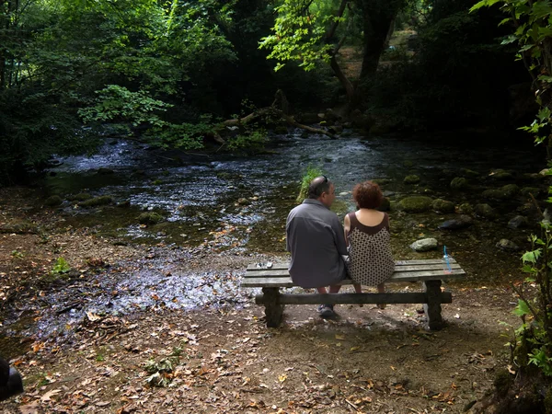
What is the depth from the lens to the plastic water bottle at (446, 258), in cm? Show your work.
Edges: (443, 246), (451, 271)
Physical span across the line of sight ≈ 27.3 cm
Span in the image = sqrt((451 - 443)^2 + (271 - 246)^2) = 26 px
Focal length ≈ 400 px
Distance = focal length * physical span / span in the image = 400 * 27.3 / 26 = 420.0 cm
